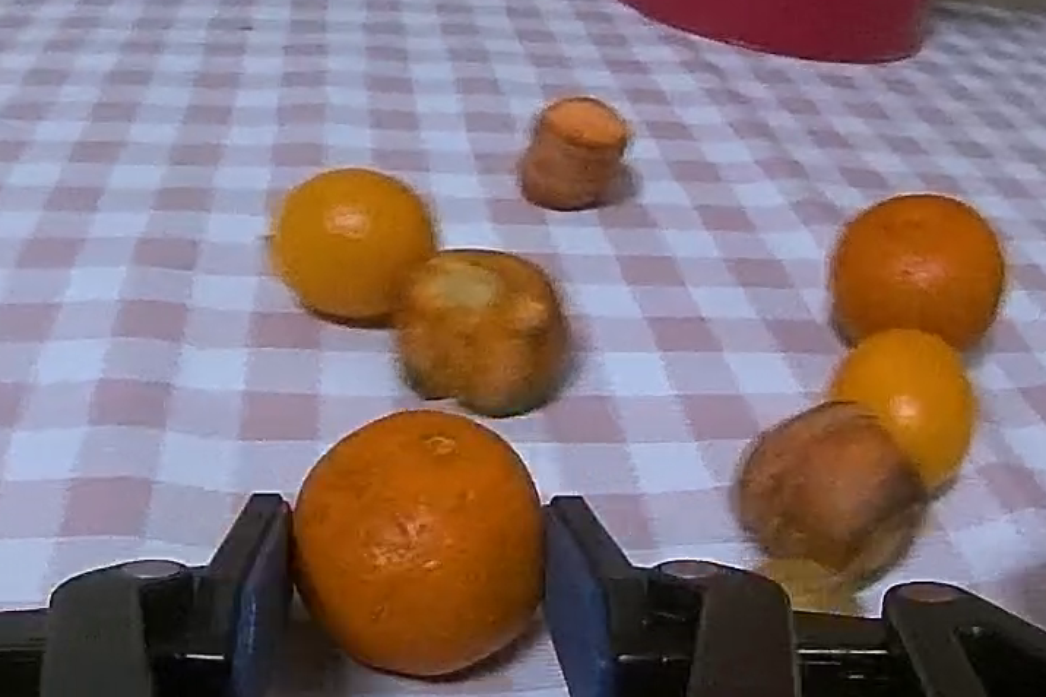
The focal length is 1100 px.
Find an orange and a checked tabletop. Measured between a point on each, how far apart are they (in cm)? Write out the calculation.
Orange: pixel (417, 545), depth ≈ 13.7 cm
Checked tabletop: pixel (70, 187), depth ≈ 28.6 cm
Gap across the image ≈ 10.9 cm
Depth gap = 28.6 − 13.7 = 14.9 cm
Distance = √(gap across the image² + depth gap²) = √(10.9² + 14.9²) = 18.5 cm
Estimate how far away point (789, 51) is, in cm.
42.6
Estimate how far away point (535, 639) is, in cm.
16.4
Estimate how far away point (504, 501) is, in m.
0.142
